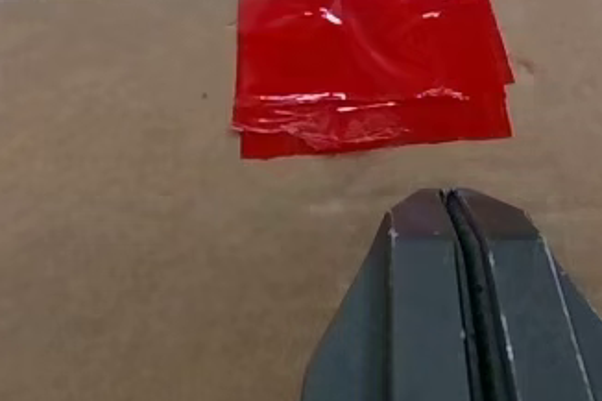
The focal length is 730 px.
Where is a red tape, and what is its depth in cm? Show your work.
Location: (372, 65)
Edges: (236, 73), (507, 60)
Size in the image = sqrt((507 - 236)^2 + (73 - 60)^2) = 271 px
Real size ≈ 4.6 cm
Depth = focal length * real size / size in the image = 730 * 4.6 / 271 = 12.4 cm
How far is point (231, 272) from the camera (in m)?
0.10
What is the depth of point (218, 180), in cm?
11.0
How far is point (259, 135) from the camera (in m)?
0.12
